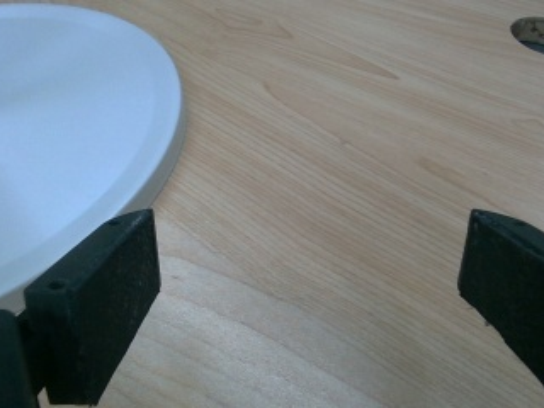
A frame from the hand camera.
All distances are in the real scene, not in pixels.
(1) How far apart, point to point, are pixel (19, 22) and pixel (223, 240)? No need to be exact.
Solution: Pixel (19, 22) and pixel (223, 240) are 19 centimetres apart.
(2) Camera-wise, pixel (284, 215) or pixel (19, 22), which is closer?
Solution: In this photo, of pixel (284, 215) and pixel (19, 22), the one closer to the camera is pixel (284, 215).
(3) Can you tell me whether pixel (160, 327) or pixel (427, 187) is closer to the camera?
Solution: Between pixel (160, 327) and pixel (427, 187), the one that comes first in depth is pixel (160, 327).
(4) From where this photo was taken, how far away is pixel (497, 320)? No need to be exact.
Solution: The camera is separated from pixel (497, 320) by 8 centimetres.
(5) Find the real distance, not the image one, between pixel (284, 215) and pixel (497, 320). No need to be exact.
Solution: distance from pixel (284, 215) to pixel (497, 320) is roughly 9 centimetres
